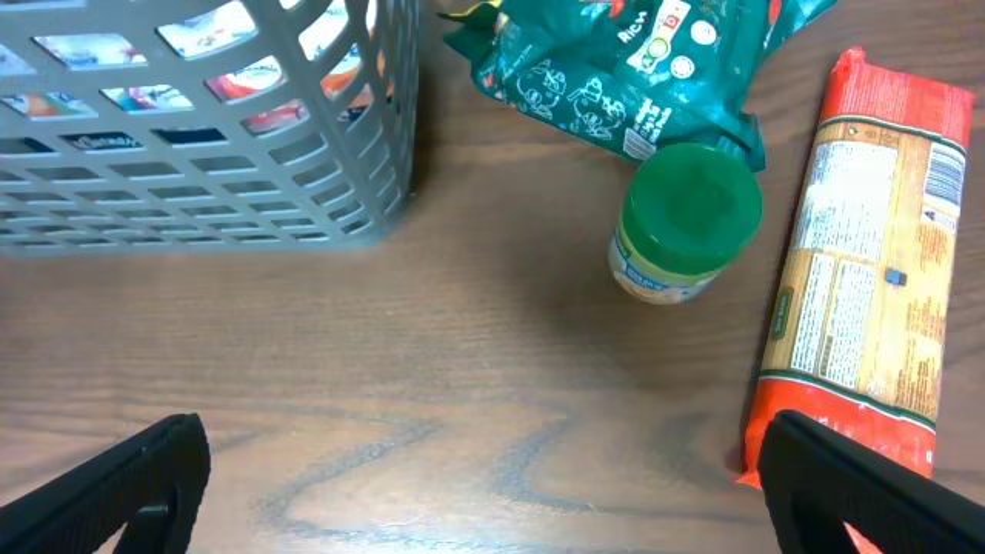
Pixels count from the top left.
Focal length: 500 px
Prompt: how long is the thing, the green-lidded jar
Give it in mm. No need to be exact.
Response: 94 mm.

Prompt: Does a 110 mm opening suffice to grasp the green-lidded jar across its width?
Response: Yes.

Prompt: the teal packet or the green-lidded jar nearer to camera
Response: The green-lidded jar.

